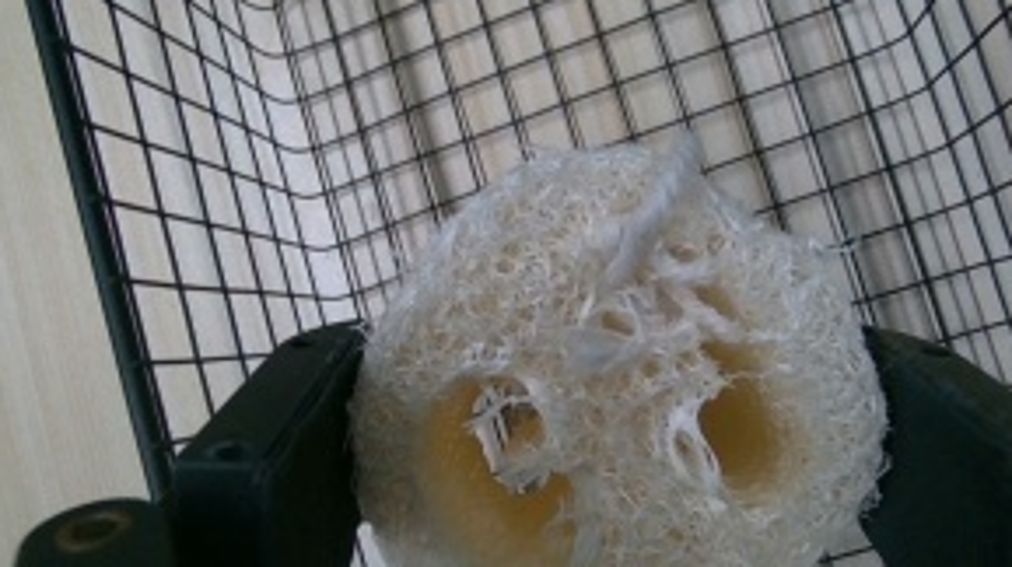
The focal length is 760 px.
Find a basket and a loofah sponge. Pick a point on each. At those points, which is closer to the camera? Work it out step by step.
Basket: pixel (323, 54), depth ≈ 19.6 cm
Loofah sponge: pixel (618, 404), depth ≈ 7.2 cm
Comparison: 7.2 < 19.6
Answer: loofah sponge
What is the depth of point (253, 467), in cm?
6.5
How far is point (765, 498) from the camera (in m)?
0.07
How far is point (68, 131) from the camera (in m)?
0.12
